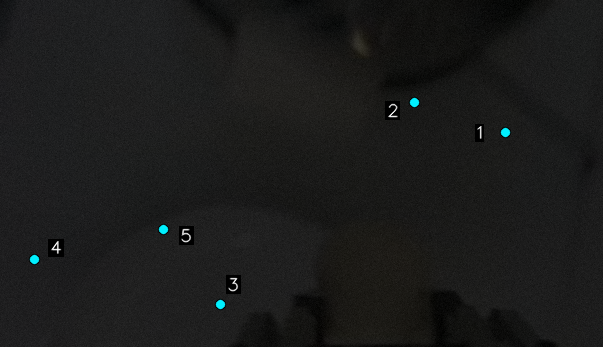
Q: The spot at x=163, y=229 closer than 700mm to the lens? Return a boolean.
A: True
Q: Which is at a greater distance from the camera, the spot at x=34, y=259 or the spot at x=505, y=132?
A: spot at x=505, y=132
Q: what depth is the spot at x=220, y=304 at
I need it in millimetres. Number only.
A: 414
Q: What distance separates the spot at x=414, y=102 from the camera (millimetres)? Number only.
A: 464
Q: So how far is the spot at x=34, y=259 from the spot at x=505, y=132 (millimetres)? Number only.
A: 450
